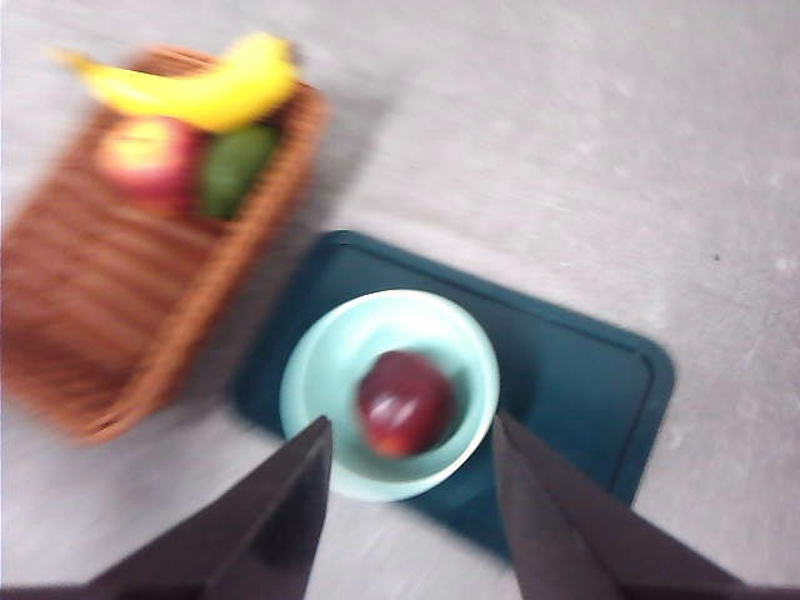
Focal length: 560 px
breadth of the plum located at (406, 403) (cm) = 6
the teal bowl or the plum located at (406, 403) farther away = teal bowl
